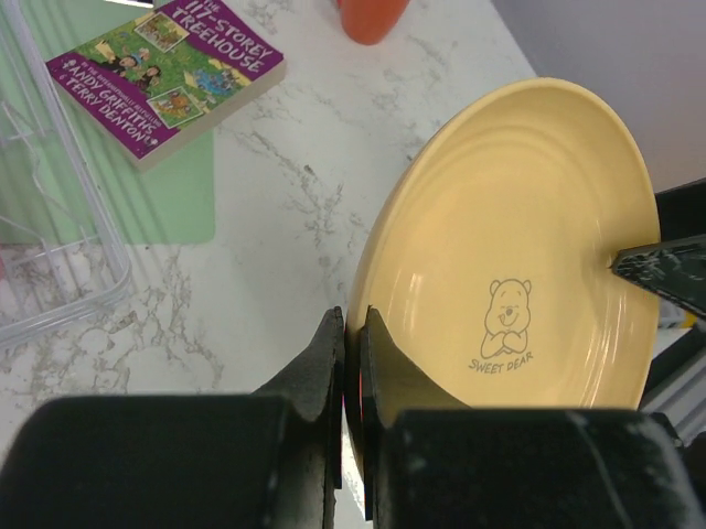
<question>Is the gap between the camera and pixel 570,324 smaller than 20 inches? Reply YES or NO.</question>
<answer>YES</answer>
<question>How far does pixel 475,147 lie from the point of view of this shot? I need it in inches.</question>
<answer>That's 6.7 inches.</answer>
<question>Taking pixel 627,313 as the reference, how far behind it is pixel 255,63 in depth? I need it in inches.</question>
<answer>Estimated 9.1 inches.</answer>
